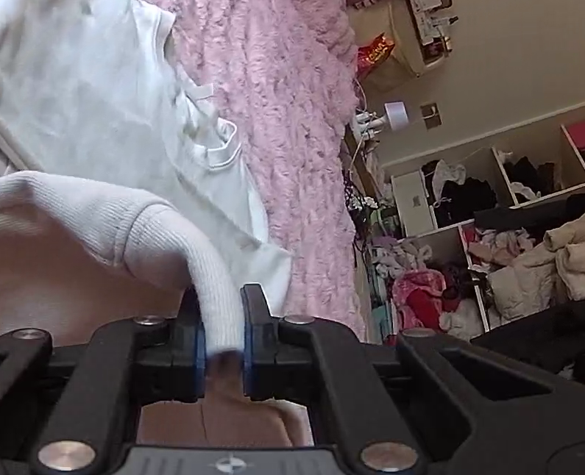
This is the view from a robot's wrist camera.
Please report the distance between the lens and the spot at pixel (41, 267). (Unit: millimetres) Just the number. 156
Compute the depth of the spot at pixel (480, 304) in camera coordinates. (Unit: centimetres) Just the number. 253.4
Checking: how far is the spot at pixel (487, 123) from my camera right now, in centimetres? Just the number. 297.2
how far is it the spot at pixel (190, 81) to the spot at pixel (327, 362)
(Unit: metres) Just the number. 0.531
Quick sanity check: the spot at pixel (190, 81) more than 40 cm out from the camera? Yes.
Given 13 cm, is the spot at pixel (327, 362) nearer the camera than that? Yes.
